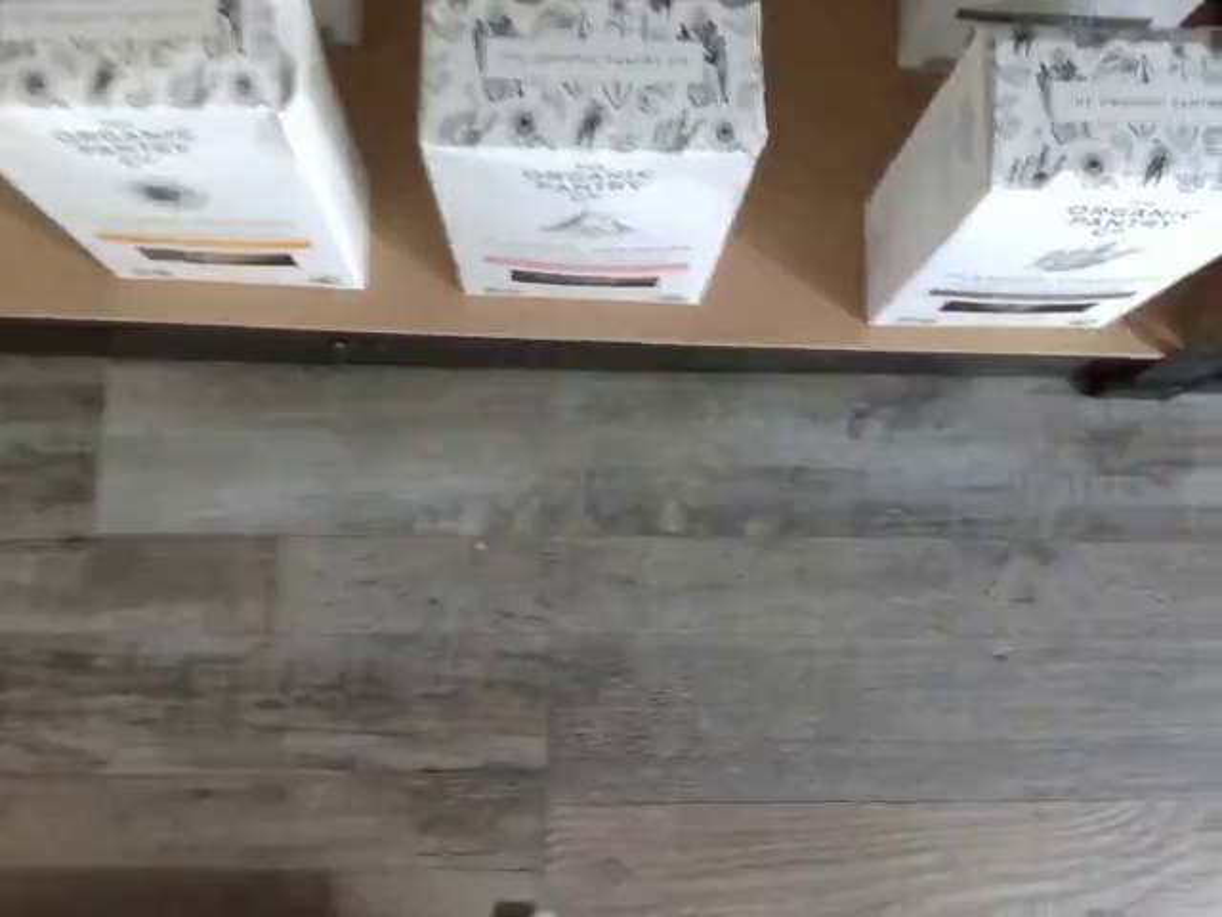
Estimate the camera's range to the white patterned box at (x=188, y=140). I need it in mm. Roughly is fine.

422 mm.

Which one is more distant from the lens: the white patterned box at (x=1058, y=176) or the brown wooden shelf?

The brown wooden shelf.

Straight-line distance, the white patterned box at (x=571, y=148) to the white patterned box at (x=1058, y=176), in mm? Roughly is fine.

172 mm.

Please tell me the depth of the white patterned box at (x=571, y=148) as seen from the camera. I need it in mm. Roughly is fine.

408 mm.

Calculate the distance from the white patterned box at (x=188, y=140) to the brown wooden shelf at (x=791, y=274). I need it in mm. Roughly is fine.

299 mm.

